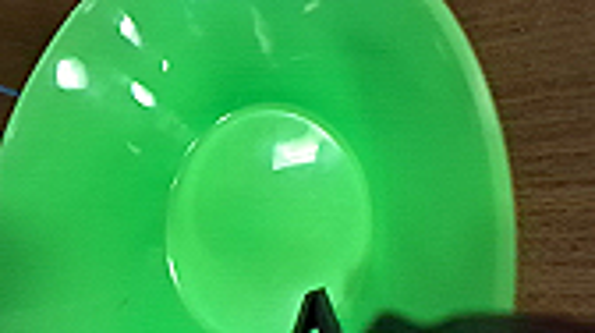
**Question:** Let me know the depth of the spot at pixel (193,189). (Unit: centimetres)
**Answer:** 20.1

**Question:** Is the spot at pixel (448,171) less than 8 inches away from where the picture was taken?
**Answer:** yes

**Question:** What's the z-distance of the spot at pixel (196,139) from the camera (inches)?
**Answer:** 7.9

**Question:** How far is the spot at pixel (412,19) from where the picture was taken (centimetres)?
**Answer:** 8.1

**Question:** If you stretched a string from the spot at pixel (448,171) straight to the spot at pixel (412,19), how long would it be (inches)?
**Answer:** 1.6

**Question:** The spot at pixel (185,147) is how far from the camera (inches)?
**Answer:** 7.9

